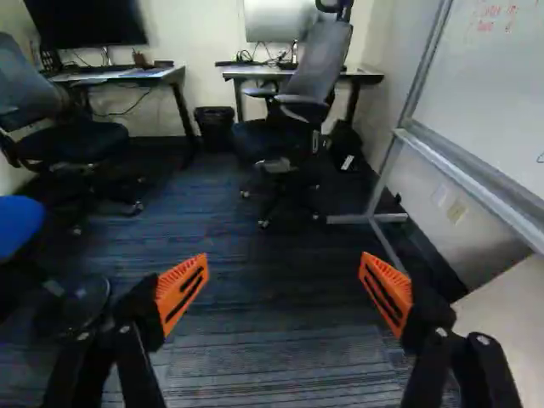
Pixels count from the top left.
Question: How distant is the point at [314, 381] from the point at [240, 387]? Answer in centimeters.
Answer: I get 28.5 centimeters.

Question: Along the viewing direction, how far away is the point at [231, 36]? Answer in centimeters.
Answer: Approximately 173.2 centimeters.

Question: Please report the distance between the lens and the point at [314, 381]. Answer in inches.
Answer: I'd estimate 30.3 inches.

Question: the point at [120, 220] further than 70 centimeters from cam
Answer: yes

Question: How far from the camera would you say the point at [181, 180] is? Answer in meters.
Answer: About 1.782 meters from the camera.

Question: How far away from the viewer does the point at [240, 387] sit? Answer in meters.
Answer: 0.755 meters or so.

